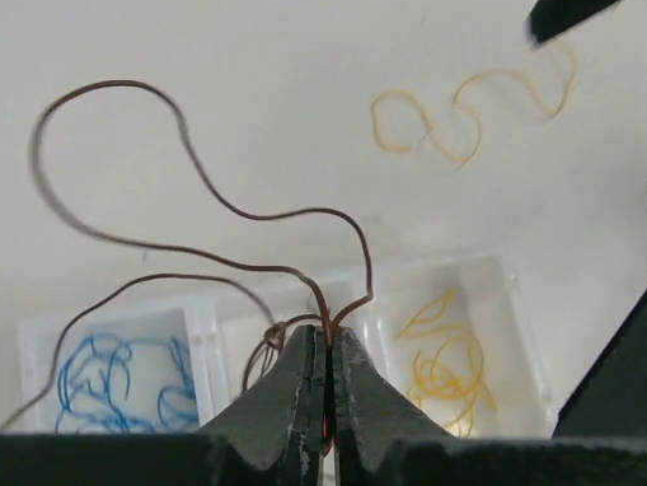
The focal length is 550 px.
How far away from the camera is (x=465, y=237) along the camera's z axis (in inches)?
20.35

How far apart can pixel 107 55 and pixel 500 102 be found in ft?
1.297

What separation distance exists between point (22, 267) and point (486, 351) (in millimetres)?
408

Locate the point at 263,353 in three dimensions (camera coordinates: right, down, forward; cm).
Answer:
(-5.0, 9.3, 45.4)

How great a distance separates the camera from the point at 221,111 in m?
0.531

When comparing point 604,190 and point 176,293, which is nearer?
point 176,293

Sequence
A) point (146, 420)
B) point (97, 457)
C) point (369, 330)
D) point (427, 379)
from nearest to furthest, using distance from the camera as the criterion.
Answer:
point (97, 457) → point (369, 330) → point (146, 420) → point (427, 379)

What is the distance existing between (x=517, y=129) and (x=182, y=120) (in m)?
0.336

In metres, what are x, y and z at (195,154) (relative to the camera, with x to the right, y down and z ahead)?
(-0.119, -0.081, 0.515)

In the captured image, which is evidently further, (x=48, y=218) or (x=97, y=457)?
(x=48, y=218)

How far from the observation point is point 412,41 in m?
0.579

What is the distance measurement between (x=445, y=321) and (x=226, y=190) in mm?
232

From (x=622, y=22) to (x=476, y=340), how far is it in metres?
0.420

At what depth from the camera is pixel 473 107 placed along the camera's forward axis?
0.562 m

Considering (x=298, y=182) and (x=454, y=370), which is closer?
(x=454, y=370)

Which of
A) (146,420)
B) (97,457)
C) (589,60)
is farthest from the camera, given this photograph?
(589,60)

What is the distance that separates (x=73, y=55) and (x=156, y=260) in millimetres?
224

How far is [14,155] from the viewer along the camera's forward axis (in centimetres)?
49.8

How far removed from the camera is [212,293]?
39.9cm

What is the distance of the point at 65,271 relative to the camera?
0.469 m

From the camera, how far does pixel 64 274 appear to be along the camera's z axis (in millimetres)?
469

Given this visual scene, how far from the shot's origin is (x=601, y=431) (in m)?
0.474

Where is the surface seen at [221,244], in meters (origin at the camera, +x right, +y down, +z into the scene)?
(-0.090, 0.003, 0.490)
